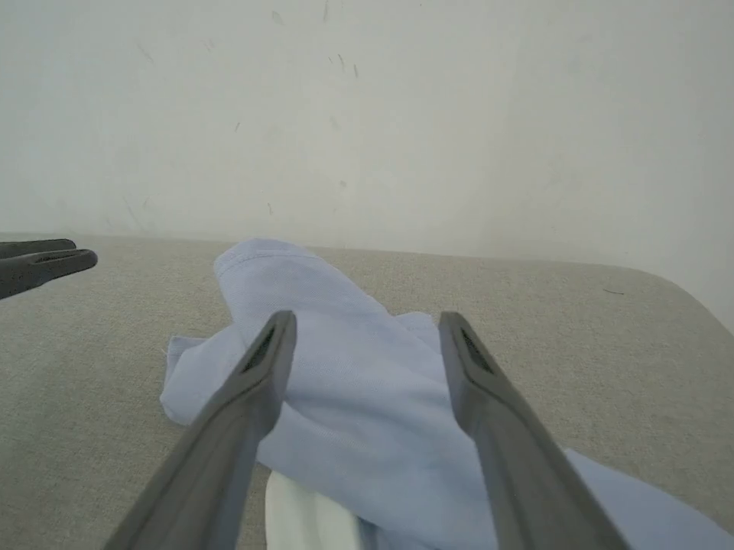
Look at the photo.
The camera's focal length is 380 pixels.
### depth of the surface at <99, 59>
Use centimetres. Digits only.
52.0

### Which one is deeper in the image, the surface at <13, 523> or the surface at <2, 225>?
surface at <2, 225>

### Depth-wise, the surface at <399, 366> or the surface at <284, 153>: which comes first?
surface at <399, 366>

### Say how far the surface at <399, 366> is from the surface at <284, 153>. Use centimetres. Digits only.
43.9

### Let me know the depth of the surface at <253, 517>. Use centimetres. Digits only.
20.4

### So how far away from us is the surface at <628, 473> in this picture? Use centimetres. Digits only.
22.4

### How much distance lies between the surface at <253, 517> and the surface at <628, 473>, point to point? Use centimetres. Digits only.
22.2

